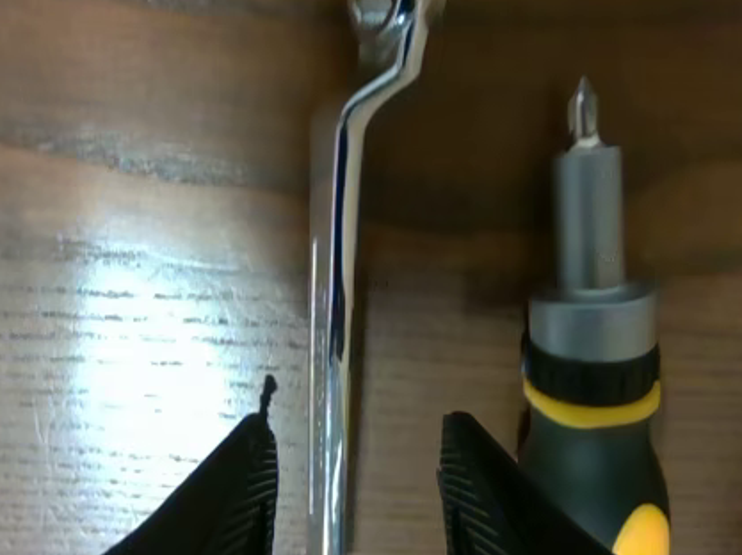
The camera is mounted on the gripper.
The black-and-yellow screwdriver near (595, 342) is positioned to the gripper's right.
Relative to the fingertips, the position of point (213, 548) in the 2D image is lower.
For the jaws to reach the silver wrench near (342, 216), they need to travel 0.003 m left, 0.030 m up and 0.033 m forward.
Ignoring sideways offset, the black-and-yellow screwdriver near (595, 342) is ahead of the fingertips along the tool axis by 0.012 m.
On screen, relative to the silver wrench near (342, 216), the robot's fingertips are lower.
